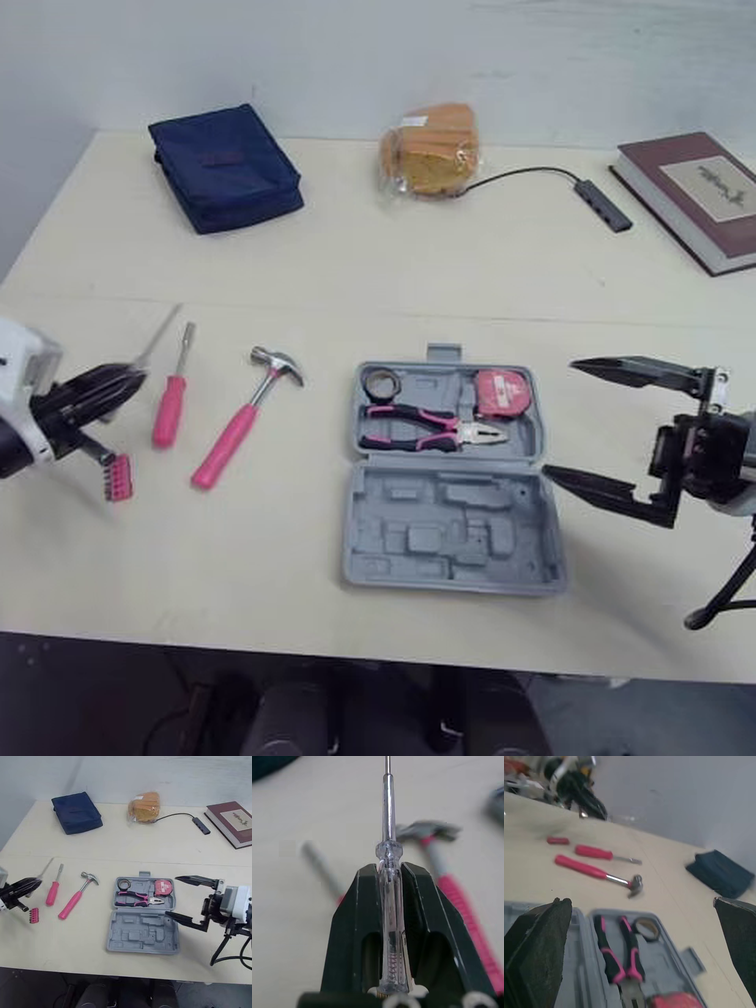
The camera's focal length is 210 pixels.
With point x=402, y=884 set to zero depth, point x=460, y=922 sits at -1.1 in.
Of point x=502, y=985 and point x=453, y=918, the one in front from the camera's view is point x=453, y=918.
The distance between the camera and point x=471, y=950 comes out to 2.2 in.
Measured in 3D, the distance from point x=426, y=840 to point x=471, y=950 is 7.5 in.
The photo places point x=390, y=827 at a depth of 4.5 in.
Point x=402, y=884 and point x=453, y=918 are 1.3 in apart.
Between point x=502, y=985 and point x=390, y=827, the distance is 5.3 in.
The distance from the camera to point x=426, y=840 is 9.2 in.
